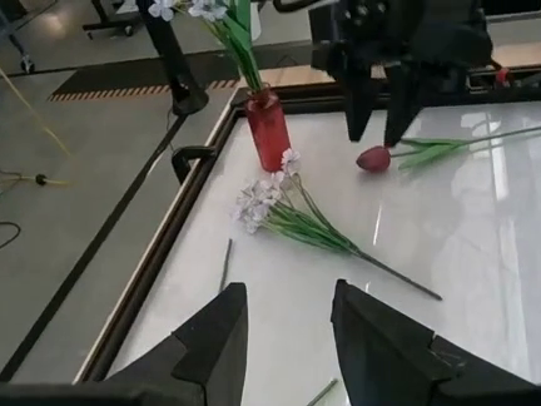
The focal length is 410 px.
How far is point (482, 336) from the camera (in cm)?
38.9
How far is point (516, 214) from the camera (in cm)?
47.2
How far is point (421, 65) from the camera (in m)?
0.333
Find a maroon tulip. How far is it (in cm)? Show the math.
Position in the image: (373, 158)
Edges: (357, 159), (390, 159)
Span in pixels = 390 - 357 = 33 px
Real span ≈ 4.4 cm
Depth = focal length · real span / span in pixels = 410 · 4.4 / 33 = 54.7 cm
